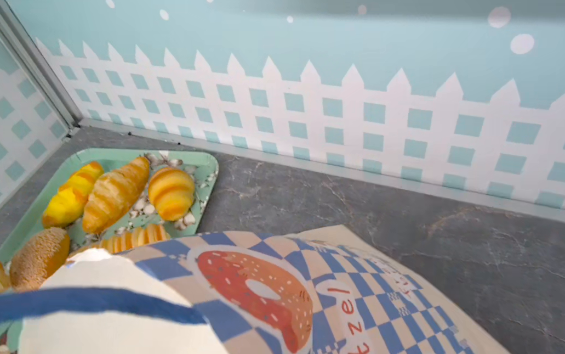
### Tell me whether the surface at <166, 34> is closer to the camera than the surface at <474, 106>. Write 1 for yes and 0 for no.
0

### What distance is there between the surface at <474, 106> and the surface at <153, 201> (meters)? No need to be exact.
0.45

### Depth of the surface at <153, 201> from the viewer (meters)? No need to be exact.
0.55

### I want to know how far the surface at <510, 0> is from the camera. I need it in meters. No need to be exact.
0.36

### Tell me how far into the scene the surface at <4, 127> sits, measured from the camera. I need it in meters. No need to be exact.
0.71

### Which is the closer of the two, the surface at <537, 46> or the surface at <60, 185>?
surface at <537, 46>

### Give the 3D distance separating the surface at <166, 34> and the surface at <510, 0>. I need it in meters. No need to be exact.
0.45

